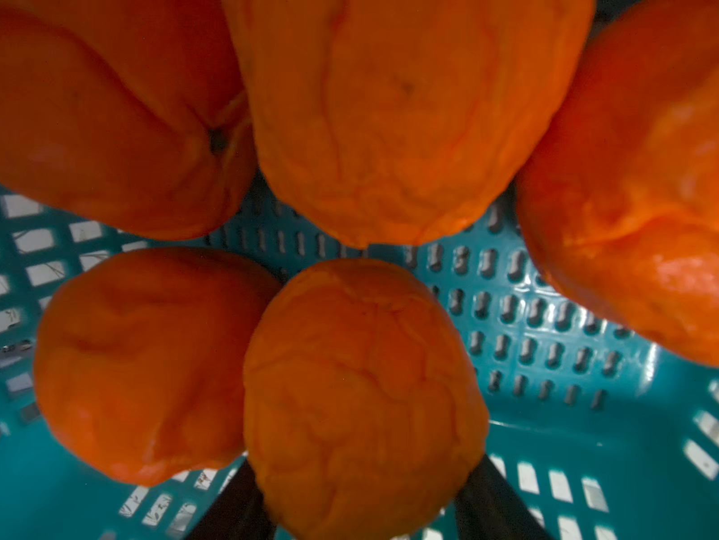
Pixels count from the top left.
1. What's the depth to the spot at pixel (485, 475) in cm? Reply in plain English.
Roughly 7.3 cm.
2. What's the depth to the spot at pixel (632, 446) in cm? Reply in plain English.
Roughly 12.4 cm.
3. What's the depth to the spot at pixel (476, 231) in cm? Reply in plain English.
Roughly 10.8 cm.
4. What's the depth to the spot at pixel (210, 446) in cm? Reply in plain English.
Roughly 8.1 cm.
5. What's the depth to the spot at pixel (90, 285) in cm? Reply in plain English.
Roughly 8.2 cm.
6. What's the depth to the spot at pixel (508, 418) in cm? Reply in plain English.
Roughly 13.5 cm.
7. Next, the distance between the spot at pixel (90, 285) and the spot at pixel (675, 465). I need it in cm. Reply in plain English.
About 20.6 cm apart.
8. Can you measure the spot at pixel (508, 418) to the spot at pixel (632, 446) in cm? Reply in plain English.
roughly 4.8 cm
